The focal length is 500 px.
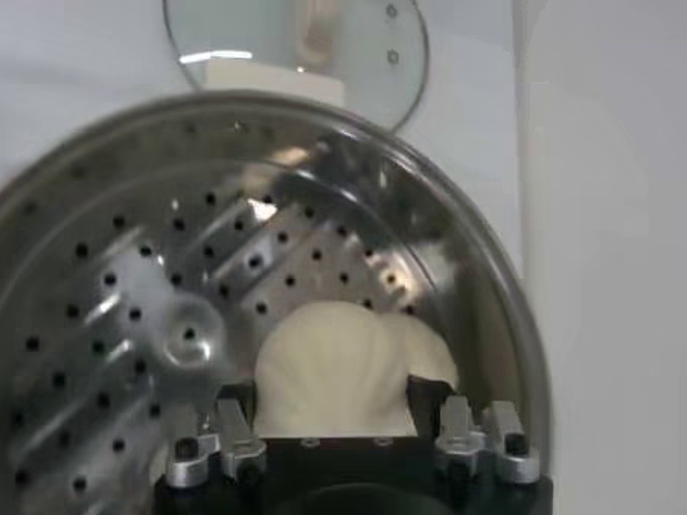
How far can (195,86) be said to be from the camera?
47.0cm

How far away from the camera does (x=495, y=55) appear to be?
62.2 centimetres

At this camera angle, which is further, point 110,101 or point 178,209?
point 110,101

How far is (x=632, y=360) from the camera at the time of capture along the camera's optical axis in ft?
1.648

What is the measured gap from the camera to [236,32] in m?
0.498

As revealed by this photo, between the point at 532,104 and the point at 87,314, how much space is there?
550 mm

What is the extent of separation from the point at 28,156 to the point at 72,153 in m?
0.251

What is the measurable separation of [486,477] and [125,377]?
192mm

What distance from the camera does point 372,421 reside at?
8.48 inches

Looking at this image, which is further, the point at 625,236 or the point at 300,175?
the point at 625,236

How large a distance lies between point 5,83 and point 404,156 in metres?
0.359

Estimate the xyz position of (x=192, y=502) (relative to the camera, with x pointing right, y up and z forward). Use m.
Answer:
(-0.042, -0.067, 0.133)

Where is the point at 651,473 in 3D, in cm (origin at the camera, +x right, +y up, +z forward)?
(28.9, -20.3, 48.1)

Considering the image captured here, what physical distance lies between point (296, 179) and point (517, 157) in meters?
0.371

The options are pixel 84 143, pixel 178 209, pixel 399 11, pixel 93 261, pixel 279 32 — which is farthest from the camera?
pixel 399 11

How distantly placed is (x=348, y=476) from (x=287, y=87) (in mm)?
197

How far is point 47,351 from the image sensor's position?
0.808 ft

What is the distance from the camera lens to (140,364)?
26.2 centimetres

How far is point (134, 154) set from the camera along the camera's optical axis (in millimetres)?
248

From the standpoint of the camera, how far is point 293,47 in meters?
0.518

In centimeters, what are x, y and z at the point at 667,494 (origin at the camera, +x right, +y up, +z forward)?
(30.2, -22.1, 47.6)

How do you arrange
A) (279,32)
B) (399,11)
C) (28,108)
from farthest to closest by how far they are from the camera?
(399,11), (279,32), (28,108)

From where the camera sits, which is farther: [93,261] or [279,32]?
[279,32]
